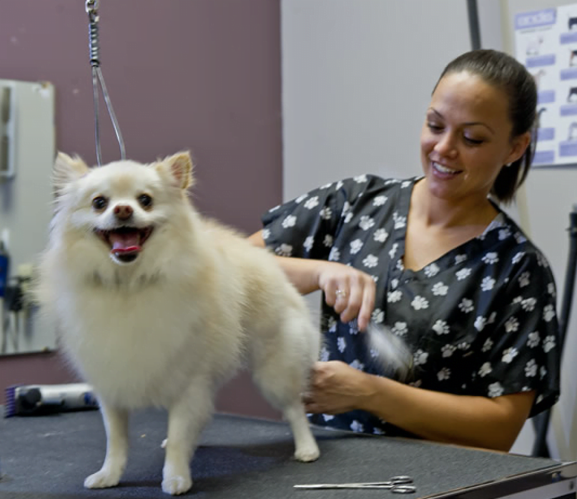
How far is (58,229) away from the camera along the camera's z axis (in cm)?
101

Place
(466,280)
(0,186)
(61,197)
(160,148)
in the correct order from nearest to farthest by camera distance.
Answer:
(61,197)
(466,280)
(0,186)
(160,148)

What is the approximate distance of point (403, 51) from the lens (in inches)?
96.3

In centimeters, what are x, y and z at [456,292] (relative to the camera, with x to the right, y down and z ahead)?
(32, 8, 142)

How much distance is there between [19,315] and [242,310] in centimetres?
116

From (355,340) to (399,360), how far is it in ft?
0.32

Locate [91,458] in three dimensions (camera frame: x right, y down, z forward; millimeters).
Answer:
(-321, 340, 1202)

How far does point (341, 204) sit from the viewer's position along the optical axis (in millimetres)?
1624

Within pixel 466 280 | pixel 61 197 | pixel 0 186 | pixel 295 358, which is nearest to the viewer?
pixel 61 197

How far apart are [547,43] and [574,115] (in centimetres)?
22

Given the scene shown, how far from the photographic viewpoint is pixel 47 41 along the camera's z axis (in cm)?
213

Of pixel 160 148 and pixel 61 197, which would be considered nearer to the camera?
pixel 61 197

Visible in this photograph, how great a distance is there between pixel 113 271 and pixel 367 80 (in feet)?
5.85

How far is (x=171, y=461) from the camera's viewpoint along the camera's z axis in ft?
3.25

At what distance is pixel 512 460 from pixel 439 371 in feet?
1.10

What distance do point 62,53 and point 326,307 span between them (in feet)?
3.87

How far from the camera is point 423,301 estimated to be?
56.3 inches

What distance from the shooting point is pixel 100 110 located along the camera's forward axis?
2266 millimetres

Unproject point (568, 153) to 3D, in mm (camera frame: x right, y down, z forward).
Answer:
(769, -263, 2027)

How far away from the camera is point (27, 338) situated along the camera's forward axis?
2.08 metres

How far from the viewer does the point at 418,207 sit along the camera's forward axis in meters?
1.59

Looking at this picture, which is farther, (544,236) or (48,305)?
(544,236)

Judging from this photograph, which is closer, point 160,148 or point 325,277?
point 325,277
